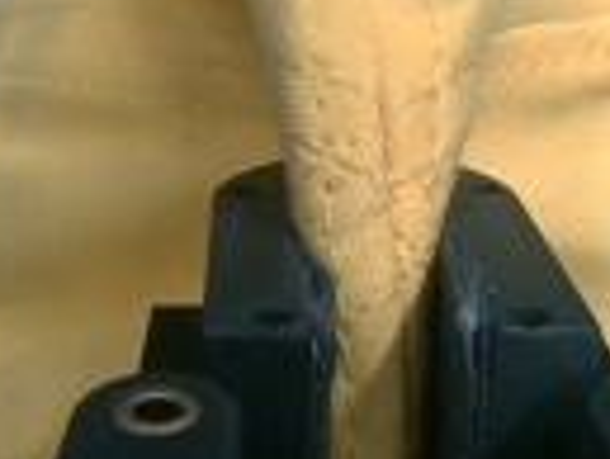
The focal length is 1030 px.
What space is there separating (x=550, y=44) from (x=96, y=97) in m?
0.06

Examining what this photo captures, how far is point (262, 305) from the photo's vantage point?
0.08m

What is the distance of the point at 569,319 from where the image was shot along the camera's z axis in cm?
8.3

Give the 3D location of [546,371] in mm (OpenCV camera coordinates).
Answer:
(19, 11, 81)

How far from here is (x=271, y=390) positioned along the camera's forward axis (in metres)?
0.08

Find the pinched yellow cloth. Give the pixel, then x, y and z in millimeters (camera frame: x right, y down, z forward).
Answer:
[371, 291], at (6, 6, 94)

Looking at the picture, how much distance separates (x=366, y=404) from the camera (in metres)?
0.09

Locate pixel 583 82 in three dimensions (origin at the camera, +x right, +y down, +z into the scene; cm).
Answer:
(3.8, -2.0, 14.1)

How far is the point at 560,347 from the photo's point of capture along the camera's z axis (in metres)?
0.08

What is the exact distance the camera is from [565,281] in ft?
0.29

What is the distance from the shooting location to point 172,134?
145mm

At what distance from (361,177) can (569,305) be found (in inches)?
0.86

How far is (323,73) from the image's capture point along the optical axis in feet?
0.31

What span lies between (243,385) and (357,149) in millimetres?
26
